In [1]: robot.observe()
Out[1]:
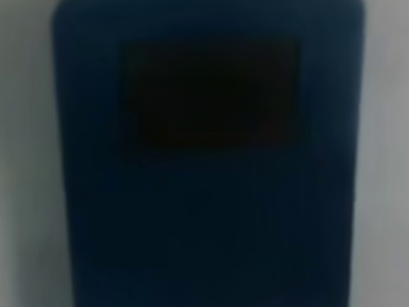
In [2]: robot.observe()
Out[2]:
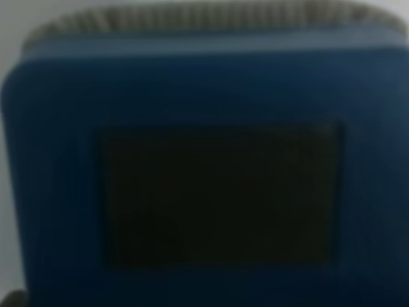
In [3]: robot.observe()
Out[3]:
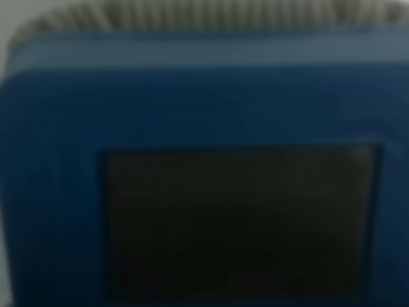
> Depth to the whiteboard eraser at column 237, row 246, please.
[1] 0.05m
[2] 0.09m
2
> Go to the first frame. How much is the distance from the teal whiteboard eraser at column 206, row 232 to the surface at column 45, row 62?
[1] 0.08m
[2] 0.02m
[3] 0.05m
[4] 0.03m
3
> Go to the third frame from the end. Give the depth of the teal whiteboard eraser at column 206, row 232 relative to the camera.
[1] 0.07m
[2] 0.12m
2
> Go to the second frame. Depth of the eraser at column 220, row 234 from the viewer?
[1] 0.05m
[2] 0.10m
2
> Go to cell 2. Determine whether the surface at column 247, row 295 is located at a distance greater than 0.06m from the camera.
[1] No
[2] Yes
2
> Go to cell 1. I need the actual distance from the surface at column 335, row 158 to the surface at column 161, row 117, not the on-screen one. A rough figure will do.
0.03m.
